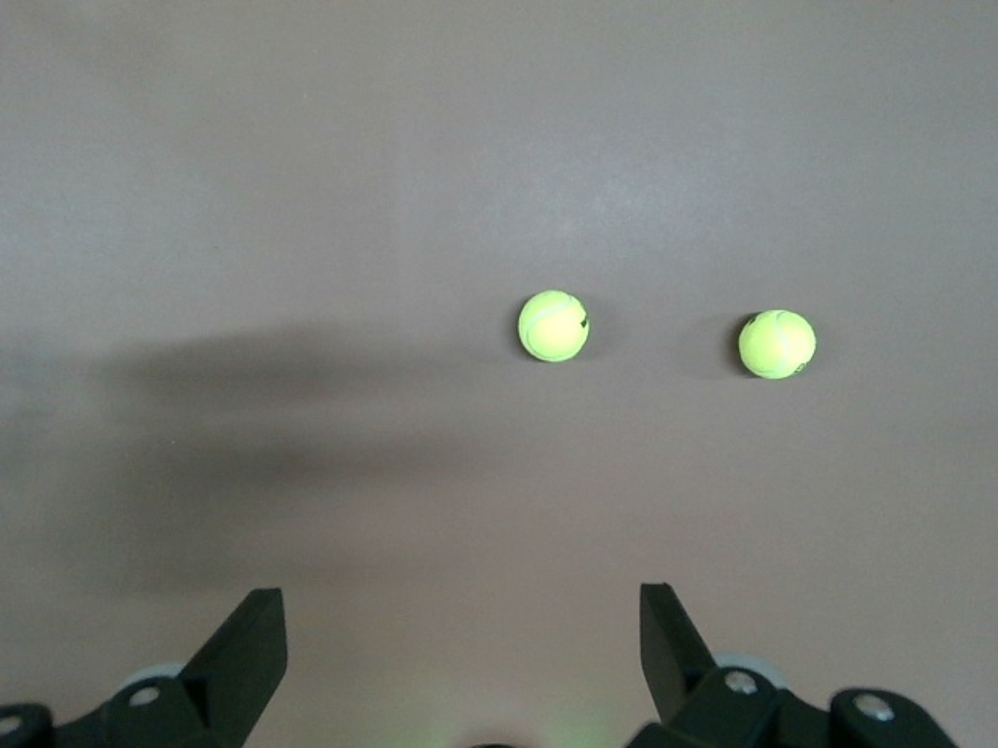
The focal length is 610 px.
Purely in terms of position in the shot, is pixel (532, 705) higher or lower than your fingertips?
In the shot, pixel (532, 705) appears lower than the fingertips.
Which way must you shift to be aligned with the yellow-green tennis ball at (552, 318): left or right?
My answer: right.
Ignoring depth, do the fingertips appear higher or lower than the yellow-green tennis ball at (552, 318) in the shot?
In the shot, the fingertips appear lower than the yellow-green tennis ball at (552, 318).
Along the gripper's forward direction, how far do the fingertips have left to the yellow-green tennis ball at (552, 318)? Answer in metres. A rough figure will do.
About 0.40 metres.
